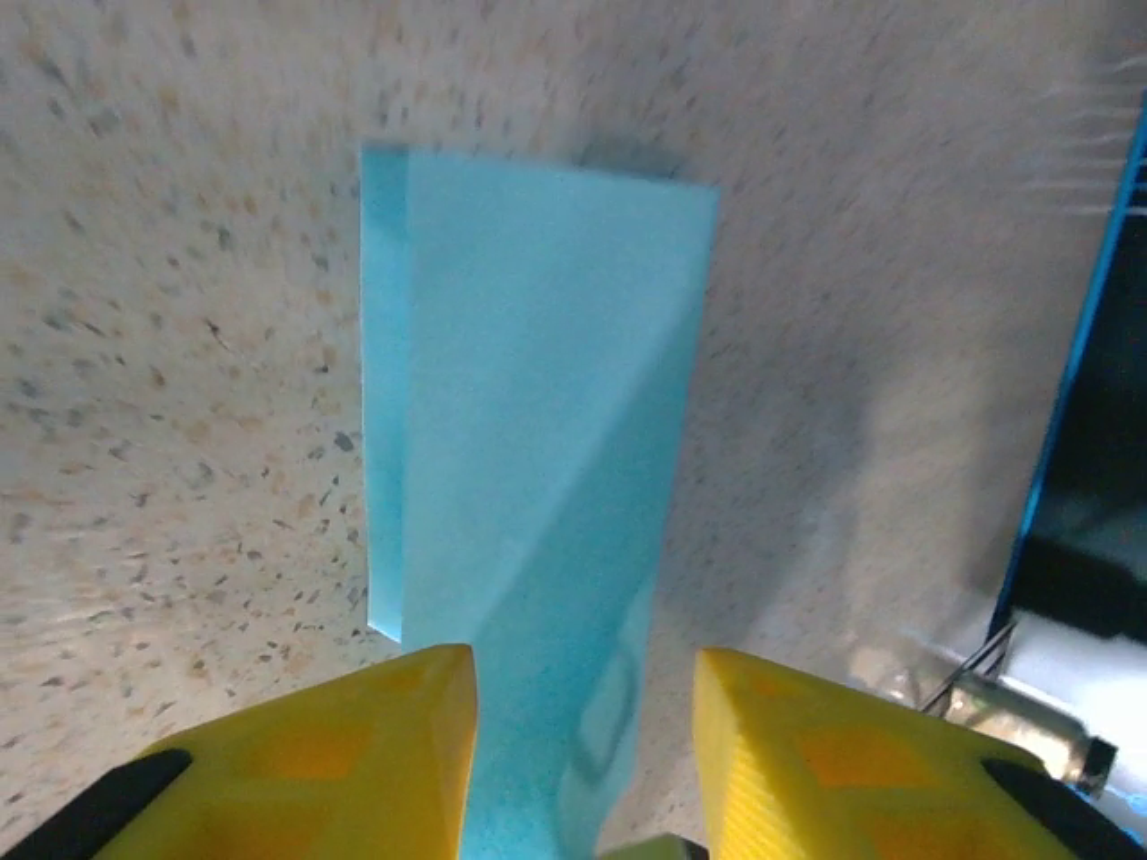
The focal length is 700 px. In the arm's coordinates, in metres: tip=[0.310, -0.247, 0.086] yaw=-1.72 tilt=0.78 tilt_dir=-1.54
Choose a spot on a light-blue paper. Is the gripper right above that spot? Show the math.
Light-blue paper: at (531, 291)
Going straight down, the gripper lands at: (330, 505)
Gap right in the image: about 0.046 m
Gap up in the image: about 0.040 m
Image right, in the arm's axes = (cos(yaw), sin(yaw)) = (cos(-1.72), sin(-1.72)) = (-0.149, -0.989)
Image up, in the arm's axes = (-sin(yaw), cos(yaw)) = (0.989, -0.149)
Move = gap right * image right + gap up * image up = 0.046 * (-0.149, -0.989) + 0.040 * (0.989, -0.149) = (0.033, -0.051) m
New position = tip + move = (0.310, -0.247) + (0.033, -0.051) = (0.343, -0.298) m
Length of the move = sqrt(0.033^2 + (-0.051)^2) = 0.061 m
Lined up (within 0.02 m)? 0.061 >= 0.02, so no
